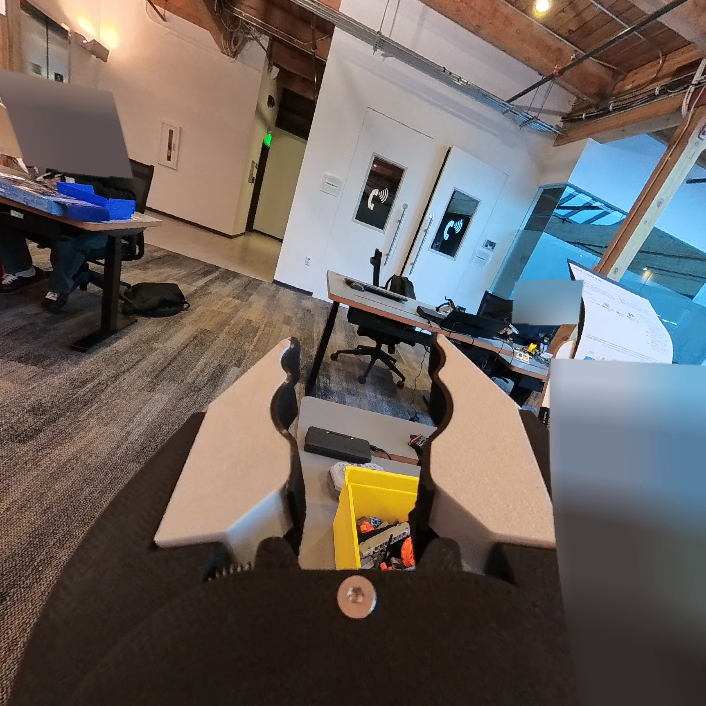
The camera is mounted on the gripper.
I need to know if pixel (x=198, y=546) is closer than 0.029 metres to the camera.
No
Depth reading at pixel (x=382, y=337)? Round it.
2.8 metres
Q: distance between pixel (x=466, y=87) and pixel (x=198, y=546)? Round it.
5.0 metres
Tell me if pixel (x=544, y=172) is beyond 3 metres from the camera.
Yes
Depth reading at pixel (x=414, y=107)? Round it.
4.1 metres
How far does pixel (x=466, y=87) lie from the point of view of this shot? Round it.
3.9 metres
